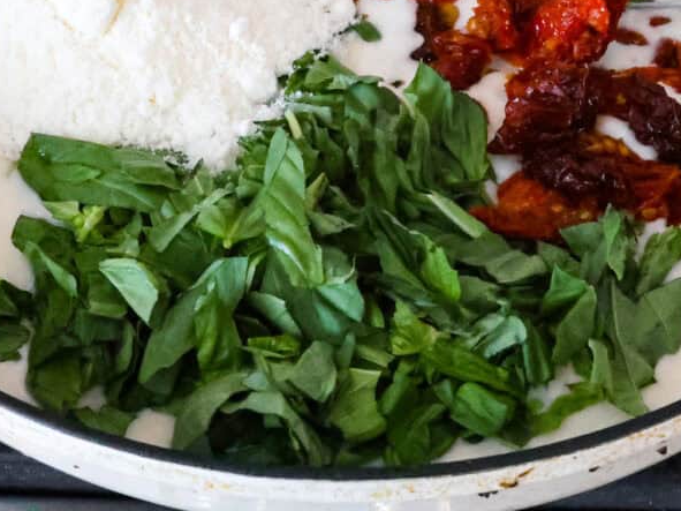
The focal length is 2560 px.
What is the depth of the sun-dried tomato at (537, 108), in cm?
55.5
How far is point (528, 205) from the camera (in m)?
0.54
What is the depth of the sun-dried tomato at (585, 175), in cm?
54.7
